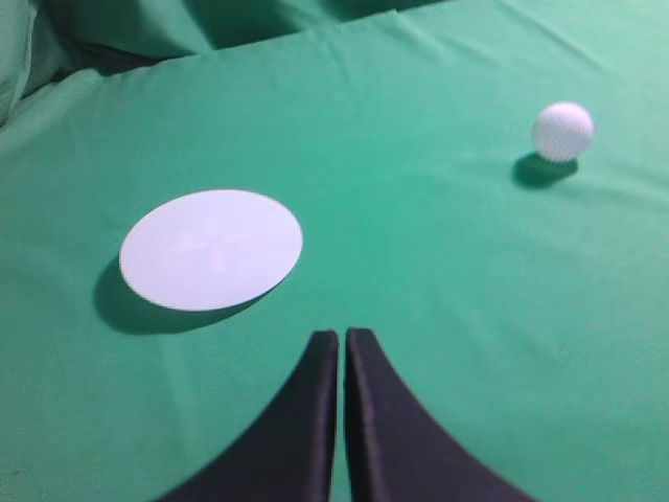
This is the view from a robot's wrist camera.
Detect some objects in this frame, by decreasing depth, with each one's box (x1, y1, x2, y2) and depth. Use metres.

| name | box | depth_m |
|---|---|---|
| white ball | [532, 102, 595, 162] | 0.358 |
| white round plate | [120, 189, 302, 312] | 0.345 |

